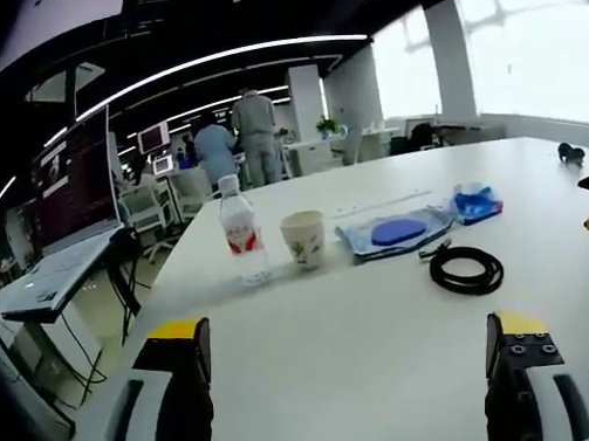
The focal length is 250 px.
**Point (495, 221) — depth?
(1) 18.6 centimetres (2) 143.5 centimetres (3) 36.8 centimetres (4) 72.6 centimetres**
(3)

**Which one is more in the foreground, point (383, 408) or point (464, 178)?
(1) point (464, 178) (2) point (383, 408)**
(2)

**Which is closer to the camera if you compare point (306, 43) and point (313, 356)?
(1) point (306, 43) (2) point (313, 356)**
(2)

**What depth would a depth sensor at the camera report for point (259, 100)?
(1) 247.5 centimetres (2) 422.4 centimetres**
(1)

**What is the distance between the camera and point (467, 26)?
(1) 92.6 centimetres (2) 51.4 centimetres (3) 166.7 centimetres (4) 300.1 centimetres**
(3)

